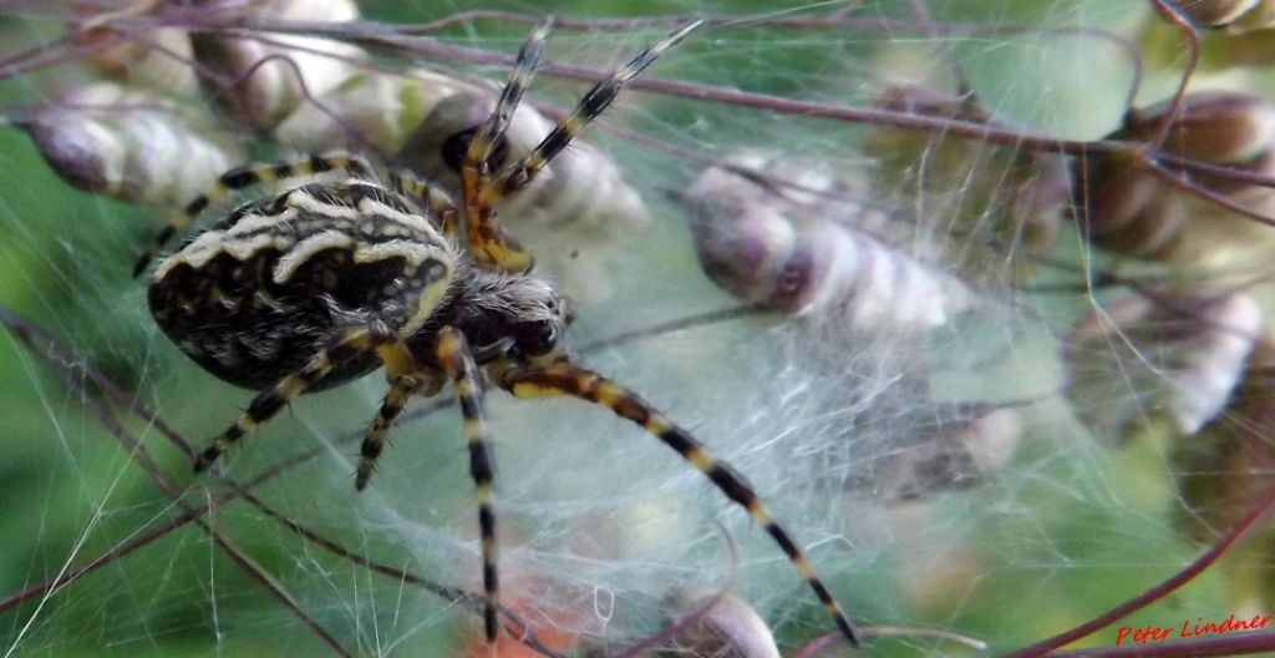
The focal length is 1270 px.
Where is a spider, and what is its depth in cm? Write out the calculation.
Position in the image: (402, 297)
Edges: (167, 226), (846, 618)
Apparent size = √((846 − 167)² + (618 − 226)²) = 784 px
Physical size ≈ 2.2 cm
Depth = focal length × physical size / apparent size = 1270 × 2.2 / 784 = 3.6 cm
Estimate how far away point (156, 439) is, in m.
0.038
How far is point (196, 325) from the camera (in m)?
0.034
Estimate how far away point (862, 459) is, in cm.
3.8
